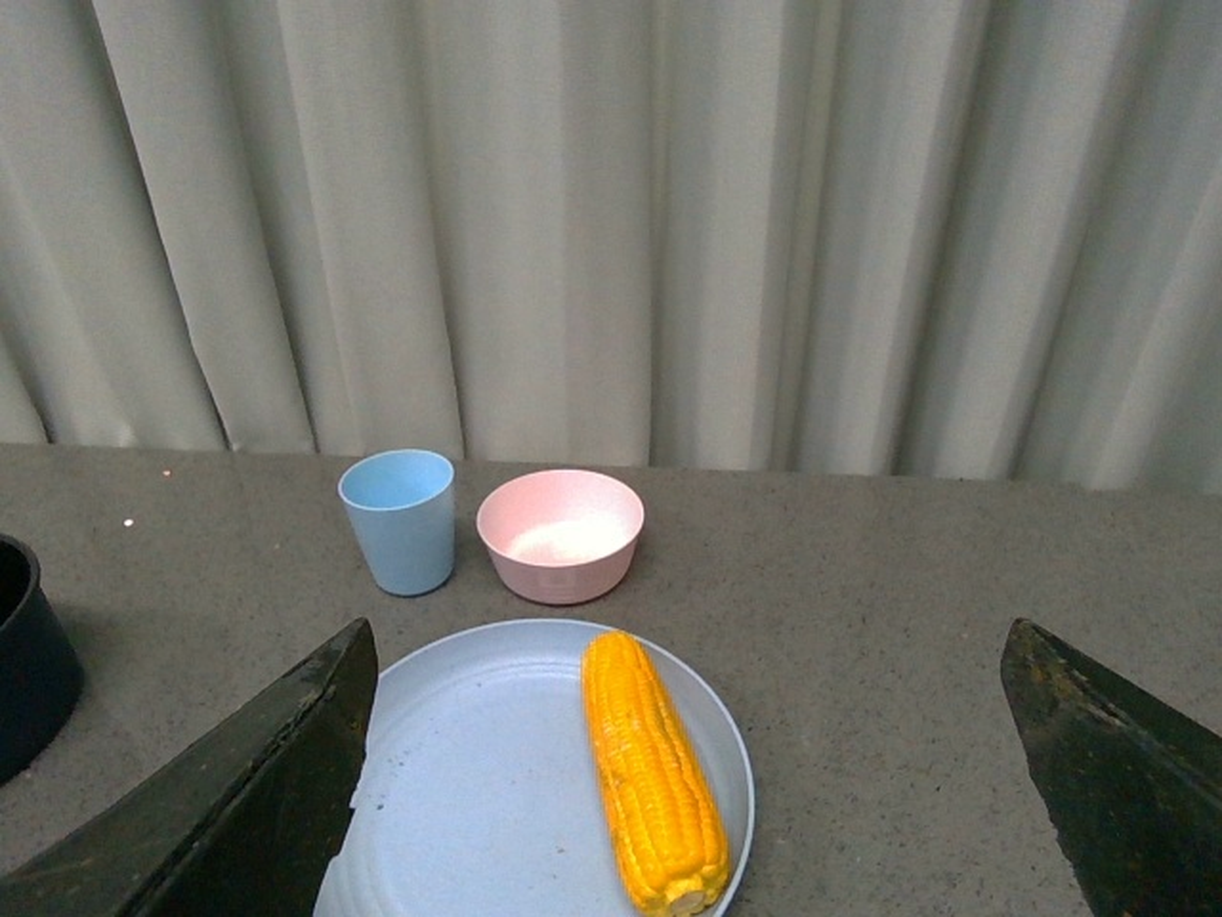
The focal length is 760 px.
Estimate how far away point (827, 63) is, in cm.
54.9
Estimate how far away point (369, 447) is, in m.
0.704
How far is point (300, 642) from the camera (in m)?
0.504
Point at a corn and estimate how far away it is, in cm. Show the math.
Pixel: (663, 820)
Opposite edges: (600, 786), (698, 761)
Apparent span = √((698 - 600)² + (786 - 761)²) = 101 px
Real span ≈ 4.8 cm
Depth = focal length · real span / apparent span = 760 · 4.8 / 101 = 36.1 cm
